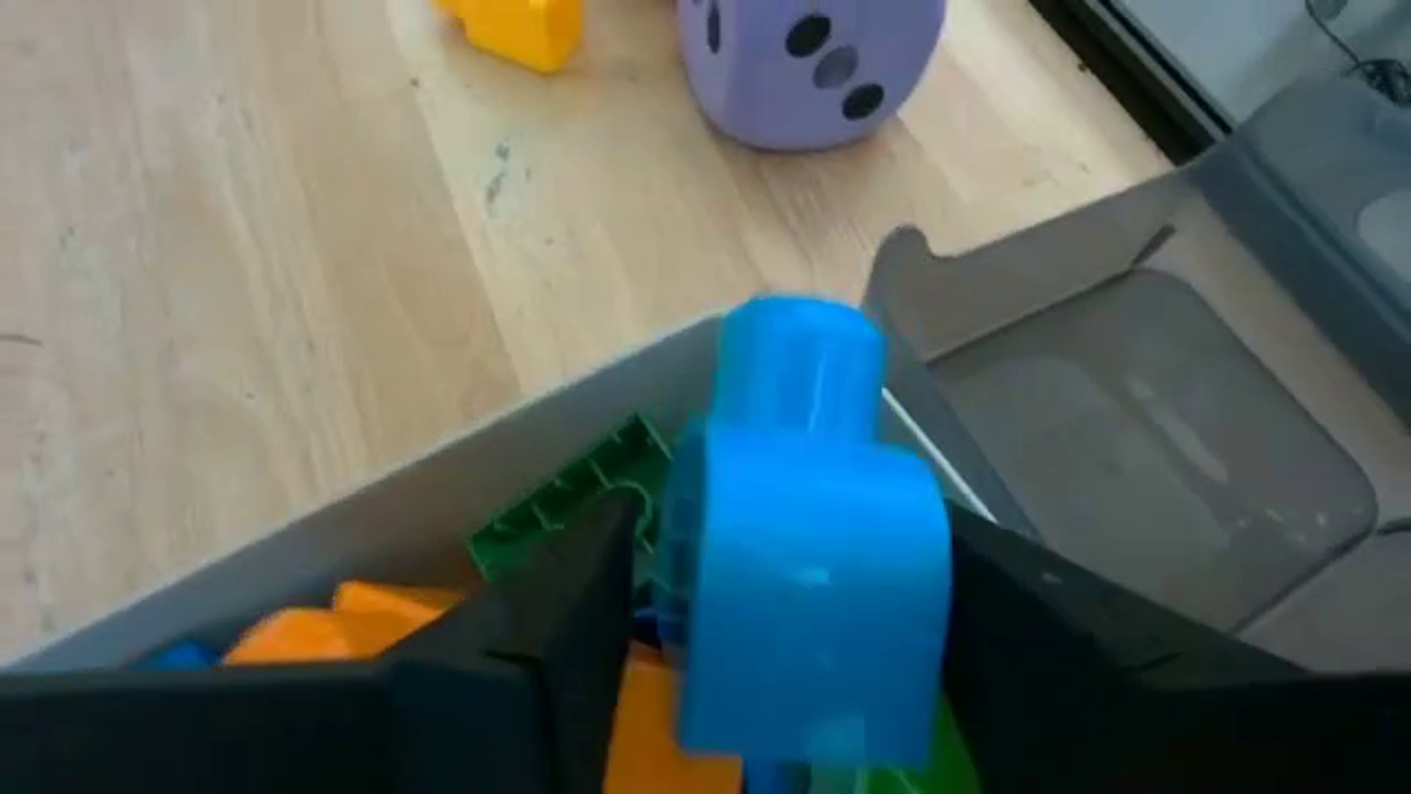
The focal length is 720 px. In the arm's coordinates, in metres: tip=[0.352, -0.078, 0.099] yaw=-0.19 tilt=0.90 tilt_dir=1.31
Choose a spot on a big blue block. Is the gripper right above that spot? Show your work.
Big blue block: pixel (799, 530)
Spot straight below the gripper: (777, 522)
Gap right in the image ≈ -0.003 m
Gap up in the image ≈ -0.011 m
Image right, in the arm's axes = (cos(yaw), sin(yaw)) = (cos(-0.19), sin(-0.19)) = (0.982, -0.189)
Image up, in the arm's axes = (-sin(yaw), cos(yaw)) = (0.189, 0.982)
Move = gap right × image right + gap up × image up = -0.003 × (0.982, -0.189) + (-0.011) × (0.189, 0.982) = (-0.005, -0.010) m
New position = tip + move = (0.352, -0.078) + (-0.005, -0.010) = (0.347, -0.088) m
Distance to move = √((-0.005)² + (-0.010)²) = 0.011 m
Lined up (within 0.02 m)? 0.011 < 0.02, so yes
